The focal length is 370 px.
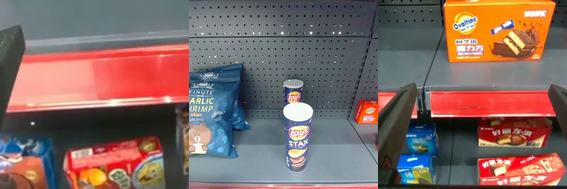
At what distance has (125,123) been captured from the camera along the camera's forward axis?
68.3 centimetres

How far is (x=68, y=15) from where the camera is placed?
0.972ft

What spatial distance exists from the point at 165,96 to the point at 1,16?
5.91 inches

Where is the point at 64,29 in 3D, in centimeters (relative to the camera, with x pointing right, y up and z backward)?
(-2.2, 4.9, -28.1)

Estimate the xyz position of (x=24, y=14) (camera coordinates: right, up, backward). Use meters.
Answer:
(-0.057, 0.066, -0.305)

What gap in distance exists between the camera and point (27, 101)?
281 mm

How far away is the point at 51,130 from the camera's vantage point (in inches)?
27.16

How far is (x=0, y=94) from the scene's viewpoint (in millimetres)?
113

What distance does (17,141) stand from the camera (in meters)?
0.643

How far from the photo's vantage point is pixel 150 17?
28.1 cm

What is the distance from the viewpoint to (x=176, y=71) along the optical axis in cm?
26.1

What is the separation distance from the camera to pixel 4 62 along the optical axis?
0.114 metres

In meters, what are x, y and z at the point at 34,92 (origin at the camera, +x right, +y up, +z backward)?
(-0.043, 0.002, -0.278)
